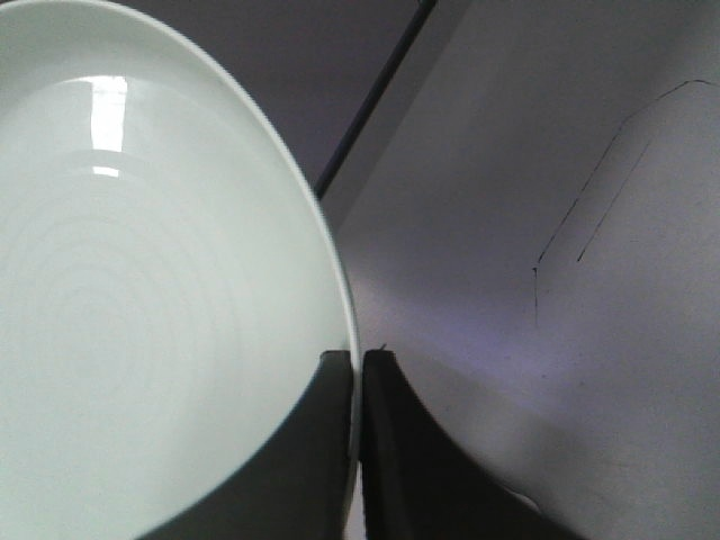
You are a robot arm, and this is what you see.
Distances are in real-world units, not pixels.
Give me the direct distance from the point at (37,24) to the point at (179,484).

13.0 cm.

I'm wondering how far the point at (317,317) is from the point at (79,84).

9.9 cm.

what is distance between the point at (642,289) and the point at (335,509)

101.3 cm.

Less than 10 cm from the camera: is that where the point at (335,509) is?

Yes.

